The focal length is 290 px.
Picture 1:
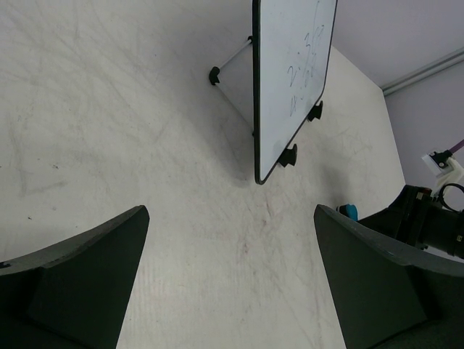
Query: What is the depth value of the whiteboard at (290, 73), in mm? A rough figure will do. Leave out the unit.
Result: 333
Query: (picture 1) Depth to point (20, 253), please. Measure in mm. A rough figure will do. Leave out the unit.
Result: 193
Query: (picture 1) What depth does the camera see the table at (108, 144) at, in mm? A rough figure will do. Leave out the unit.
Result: 256
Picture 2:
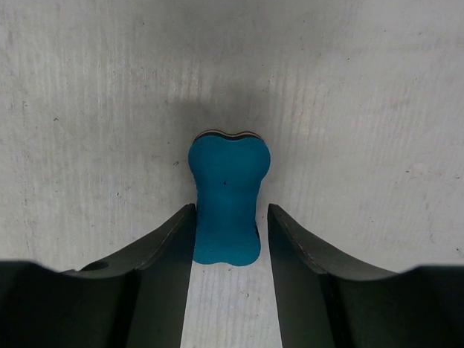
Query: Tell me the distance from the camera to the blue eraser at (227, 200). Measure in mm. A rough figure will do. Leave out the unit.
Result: 141
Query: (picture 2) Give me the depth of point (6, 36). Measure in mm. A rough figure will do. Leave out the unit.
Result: 141
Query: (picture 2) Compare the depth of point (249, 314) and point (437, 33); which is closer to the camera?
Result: point (437, 33)
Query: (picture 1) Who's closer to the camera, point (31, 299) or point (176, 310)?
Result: point (31, 299)
